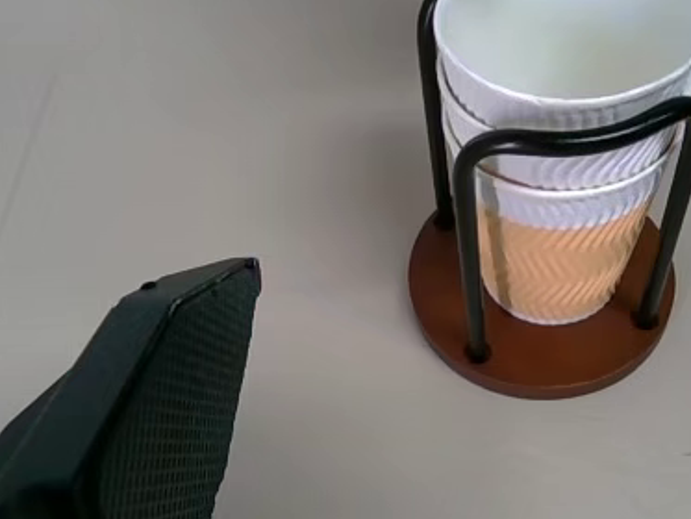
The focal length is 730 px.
- So how far away from us is the spot at pixel (130, 69) in this picture, in cm? Leave out the unit.
= 40.5
- Say the depth of the holder at (540, 334). Report lengths in cm. Leave out the unit.
= 26.8
- Give me the depth of the spot at pixel (123, 189). Report lengths in cm. Leave out the unit.
= 35.5
- Please tell me the depth of the spot at pixel (97, 230) as seen from the camera. Report lengths in cm. Leave out the unit.
= 34.3
- Could you estimate how far the spot at pixel (580, 369) is from the camera, in cm? Leave out the unit.
= 25.7
- How far off is the spot at pixel (317, 162) from whoever took this picture, in cm? Leave out the unit.
= 33.8
- How far off is the spot at pixel (197, 165) from whoever took this picture, in cm? Leave out the unit.
= 35.4
